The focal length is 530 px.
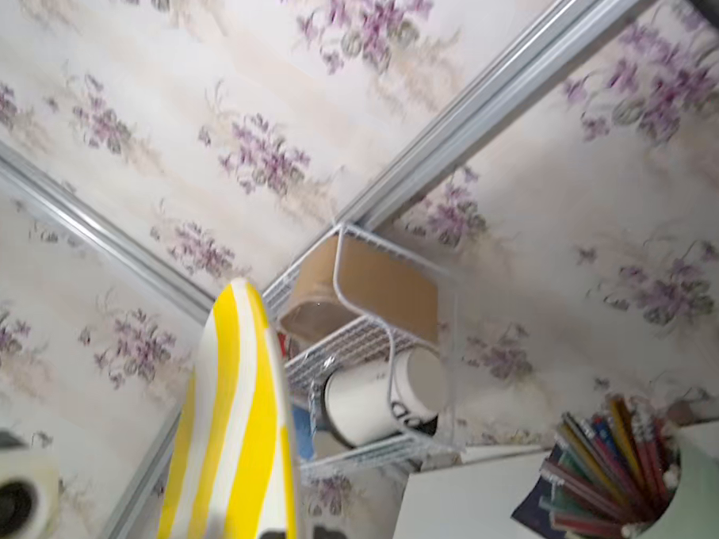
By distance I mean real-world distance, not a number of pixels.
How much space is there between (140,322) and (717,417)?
72.7cm

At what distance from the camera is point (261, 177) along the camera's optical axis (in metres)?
0.626

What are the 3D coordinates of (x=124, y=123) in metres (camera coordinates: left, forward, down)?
(0.296, 0.629, -0.171)

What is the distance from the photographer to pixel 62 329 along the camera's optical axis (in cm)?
72.4

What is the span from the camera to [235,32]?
0.503 meters

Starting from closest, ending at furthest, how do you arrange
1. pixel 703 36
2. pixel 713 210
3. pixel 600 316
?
1. pixel 703 36
2. pixel 713 210
3. pixel 600 316

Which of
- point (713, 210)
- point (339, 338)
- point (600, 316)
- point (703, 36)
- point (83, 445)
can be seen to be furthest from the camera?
point (83, 445)

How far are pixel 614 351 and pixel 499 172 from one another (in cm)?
24.6

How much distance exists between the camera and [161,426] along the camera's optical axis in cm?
76.4

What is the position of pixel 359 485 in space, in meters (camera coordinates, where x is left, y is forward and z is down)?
(0.006, 0.915, 0.338)

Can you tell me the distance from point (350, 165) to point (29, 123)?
0.460 meters

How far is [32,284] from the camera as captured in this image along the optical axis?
0.719 metres

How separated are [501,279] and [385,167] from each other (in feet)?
0.626

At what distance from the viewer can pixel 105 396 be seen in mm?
732

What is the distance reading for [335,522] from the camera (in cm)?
87.1

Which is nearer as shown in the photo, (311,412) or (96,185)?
(311,412)

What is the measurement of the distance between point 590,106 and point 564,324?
253mm

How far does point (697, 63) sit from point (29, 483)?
481 mm

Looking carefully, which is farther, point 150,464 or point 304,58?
point 150,464

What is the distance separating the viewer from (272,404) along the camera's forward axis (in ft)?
0.411

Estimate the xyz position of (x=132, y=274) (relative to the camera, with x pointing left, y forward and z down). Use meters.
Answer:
(0.361, 0.805, 0.007)

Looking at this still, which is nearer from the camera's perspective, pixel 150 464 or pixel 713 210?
pixel 713 210

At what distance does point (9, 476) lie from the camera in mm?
168
